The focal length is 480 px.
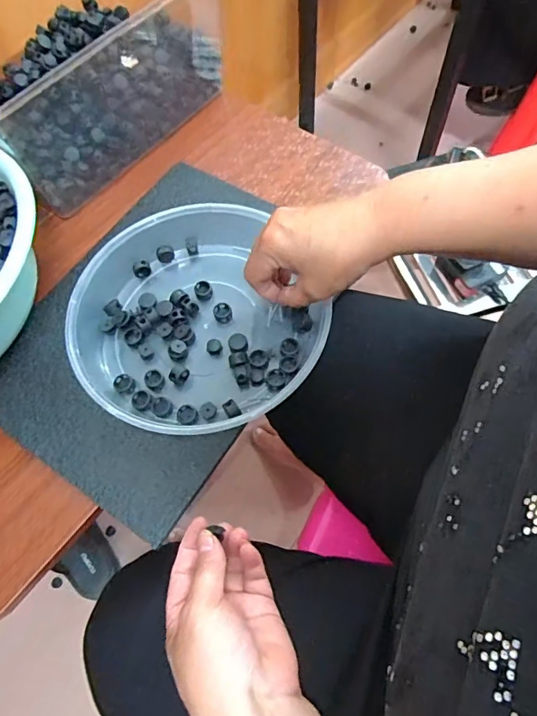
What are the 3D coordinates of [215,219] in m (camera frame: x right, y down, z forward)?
(-0.054, -0.141, 0.487)

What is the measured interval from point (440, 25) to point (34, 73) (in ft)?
5.200

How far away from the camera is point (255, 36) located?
4.017 ft

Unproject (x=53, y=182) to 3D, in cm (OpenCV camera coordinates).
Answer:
(-24.3, -19.9, 54.4)

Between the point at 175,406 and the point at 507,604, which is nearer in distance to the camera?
the point at 507,604

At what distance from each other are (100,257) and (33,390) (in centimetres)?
14.1

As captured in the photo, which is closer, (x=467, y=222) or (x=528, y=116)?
(x=467, y=222)

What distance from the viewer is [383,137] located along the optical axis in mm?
1394

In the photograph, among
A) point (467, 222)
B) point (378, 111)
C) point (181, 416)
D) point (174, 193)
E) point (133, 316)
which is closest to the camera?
point (467, 222)

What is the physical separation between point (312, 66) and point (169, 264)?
1.137m

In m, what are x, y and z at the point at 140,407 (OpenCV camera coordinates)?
(-0.114, 0.044, 0.427)

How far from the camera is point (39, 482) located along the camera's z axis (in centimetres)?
42.1

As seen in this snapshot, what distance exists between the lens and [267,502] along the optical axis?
2.751ft

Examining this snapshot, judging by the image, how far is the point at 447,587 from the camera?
16.5 centimetres

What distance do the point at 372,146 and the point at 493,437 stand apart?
4.633 ft

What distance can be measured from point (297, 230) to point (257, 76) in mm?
1136

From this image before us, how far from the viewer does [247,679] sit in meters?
0.269

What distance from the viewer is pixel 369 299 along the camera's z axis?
0.484 meters

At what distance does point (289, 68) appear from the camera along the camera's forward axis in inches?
51.32

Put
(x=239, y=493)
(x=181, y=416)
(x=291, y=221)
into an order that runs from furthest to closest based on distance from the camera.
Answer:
1. (x=239, y=493)
2. (x=181, y=416)
3. (x=291, y=221)

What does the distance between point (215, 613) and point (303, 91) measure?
140.9 centimetres

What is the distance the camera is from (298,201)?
52.2 cm

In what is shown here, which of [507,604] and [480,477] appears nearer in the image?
[507,604]
